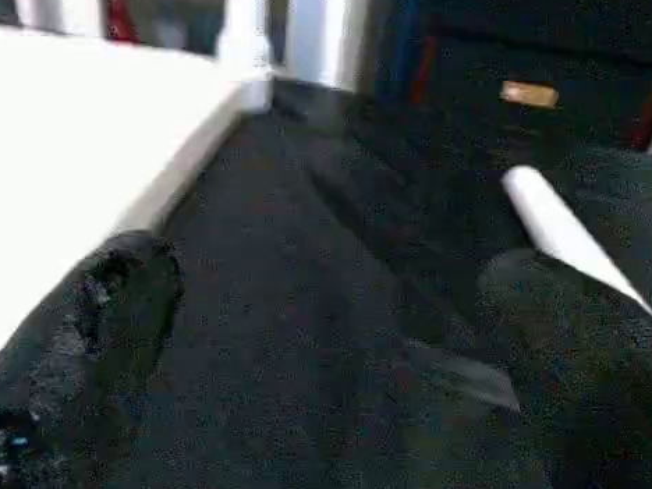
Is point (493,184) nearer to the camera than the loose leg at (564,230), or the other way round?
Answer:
The loose leg at (564,230).
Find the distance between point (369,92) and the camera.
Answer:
62.0 cm.
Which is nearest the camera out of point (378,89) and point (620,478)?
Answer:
Point (620,478).
